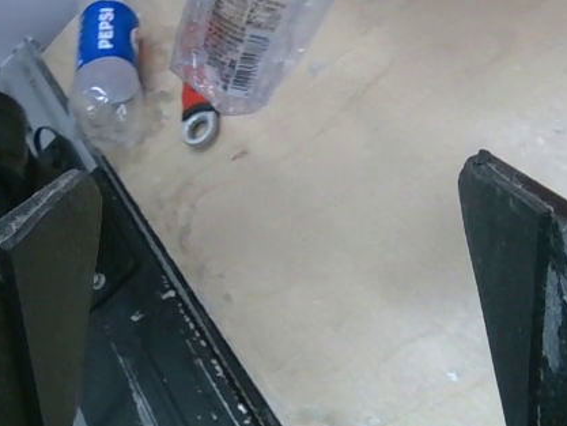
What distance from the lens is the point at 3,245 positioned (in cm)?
9.6

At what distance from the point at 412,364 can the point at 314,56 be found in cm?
25.7

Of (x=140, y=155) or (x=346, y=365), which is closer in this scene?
(x=346, y=365)

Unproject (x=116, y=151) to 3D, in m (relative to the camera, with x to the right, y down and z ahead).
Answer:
(-0.149, -0.054, 0.525)

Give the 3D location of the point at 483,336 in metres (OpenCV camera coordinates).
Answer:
(0.110, 0.068, 0.323)

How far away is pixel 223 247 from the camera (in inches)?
16.85

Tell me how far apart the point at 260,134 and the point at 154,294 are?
0.482ft

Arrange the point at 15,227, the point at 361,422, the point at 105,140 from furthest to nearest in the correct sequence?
the point at 105,140, the point at 361,422, the point at 15,227

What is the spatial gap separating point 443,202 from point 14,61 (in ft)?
1.757

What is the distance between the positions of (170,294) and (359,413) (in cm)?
17.0

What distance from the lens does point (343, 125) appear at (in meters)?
0.432

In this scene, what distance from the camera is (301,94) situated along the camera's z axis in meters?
0.463

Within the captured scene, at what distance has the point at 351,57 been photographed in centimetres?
45.9

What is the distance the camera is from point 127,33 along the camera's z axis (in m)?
0.528

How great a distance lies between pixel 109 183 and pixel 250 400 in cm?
24.3

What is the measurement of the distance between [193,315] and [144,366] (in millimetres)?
51

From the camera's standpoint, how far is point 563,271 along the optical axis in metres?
0.089

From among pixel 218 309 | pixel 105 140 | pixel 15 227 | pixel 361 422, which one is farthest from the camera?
pixel 105 140

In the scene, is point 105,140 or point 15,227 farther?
point 105,140

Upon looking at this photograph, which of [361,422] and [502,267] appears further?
[361,422]

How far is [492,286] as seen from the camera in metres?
0.117

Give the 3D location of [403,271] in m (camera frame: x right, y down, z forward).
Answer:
(0.073, 0.036, 0.361)

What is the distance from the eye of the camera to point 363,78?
1.459 feet
